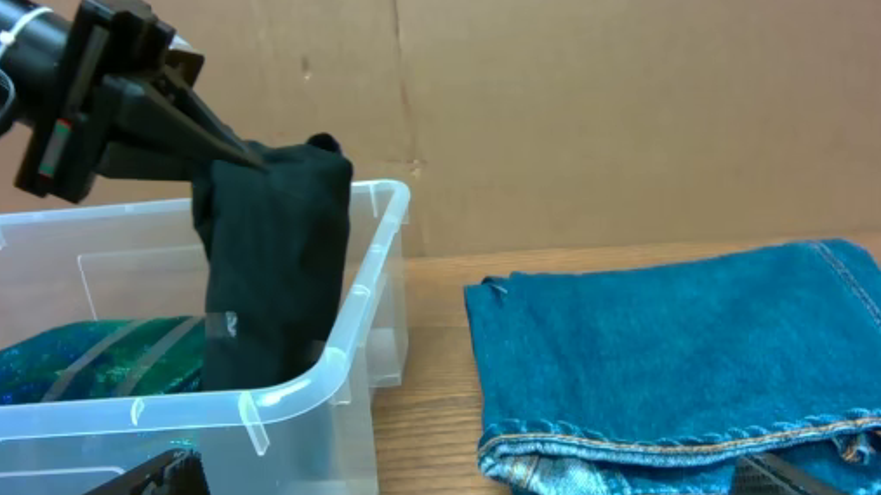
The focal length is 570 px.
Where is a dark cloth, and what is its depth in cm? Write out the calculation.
Pixel: (271, 226)
Opposite edges: (210, 265), (345, 258)
Apparent size = √((345 - 210)² + (265 - 258)²) = 135 px
Actual size ≈ 7.3 cm
Distance from the camera = focal length · actual size / apparent size = 570 · 7.3 / 135 = 30.8 cm
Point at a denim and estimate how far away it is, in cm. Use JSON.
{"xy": [666, 370], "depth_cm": 33.6}
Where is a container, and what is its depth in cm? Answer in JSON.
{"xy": [28, 271], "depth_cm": 48.1}
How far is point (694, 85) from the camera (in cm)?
55.8
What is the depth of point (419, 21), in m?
0.551
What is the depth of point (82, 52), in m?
0.255
